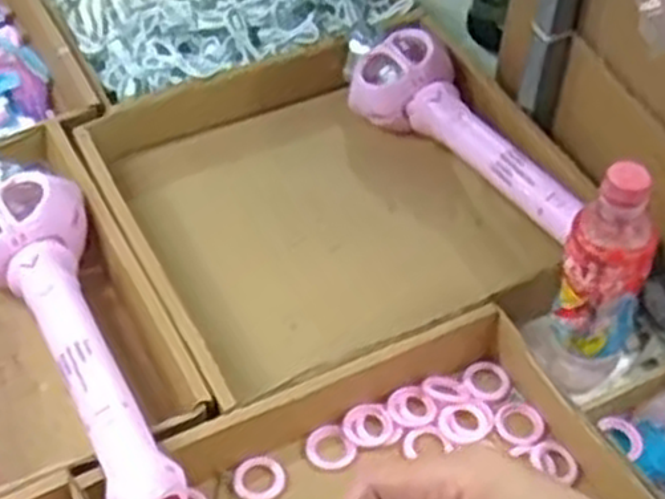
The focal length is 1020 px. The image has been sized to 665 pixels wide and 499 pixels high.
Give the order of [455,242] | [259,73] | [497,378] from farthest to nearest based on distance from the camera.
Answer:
[259,73], [455,242], [497,378]

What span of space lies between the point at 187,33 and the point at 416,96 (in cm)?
24.2

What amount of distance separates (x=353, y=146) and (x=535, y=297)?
0.257 m

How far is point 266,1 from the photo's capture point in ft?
3.360

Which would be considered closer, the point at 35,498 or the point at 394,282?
the point at 35,498

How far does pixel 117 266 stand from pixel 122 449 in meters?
0.219

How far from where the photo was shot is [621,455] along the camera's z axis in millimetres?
719

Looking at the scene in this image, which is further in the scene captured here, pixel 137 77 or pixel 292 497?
pixel 137 77

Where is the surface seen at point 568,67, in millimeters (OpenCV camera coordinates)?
(206, -159, 887)

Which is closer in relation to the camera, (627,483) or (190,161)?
(627,483)

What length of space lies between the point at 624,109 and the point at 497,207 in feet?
0.461

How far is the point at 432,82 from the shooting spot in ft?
3.081

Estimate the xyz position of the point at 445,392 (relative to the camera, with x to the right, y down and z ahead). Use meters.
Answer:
(0.088, 0.111, 0.791)

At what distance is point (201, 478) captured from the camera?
2.472 ft

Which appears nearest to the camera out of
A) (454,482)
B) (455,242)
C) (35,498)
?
(454,482)

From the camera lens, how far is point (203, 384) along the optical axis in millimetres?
738

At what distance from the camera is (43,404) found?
0.789 m

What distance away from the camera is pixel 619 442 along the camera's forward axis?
74.9 centimetres

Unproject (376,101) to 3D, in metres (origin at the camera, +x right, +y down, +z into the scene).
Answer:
(0.041, -0.138, 0.955)

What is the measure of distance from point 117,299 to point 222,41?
0.303 meters

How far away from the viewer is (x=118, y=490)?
0.637m

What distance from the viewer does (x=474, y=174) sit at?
0.928 meters

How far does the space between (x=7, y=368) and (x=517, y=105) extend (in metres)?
0.500
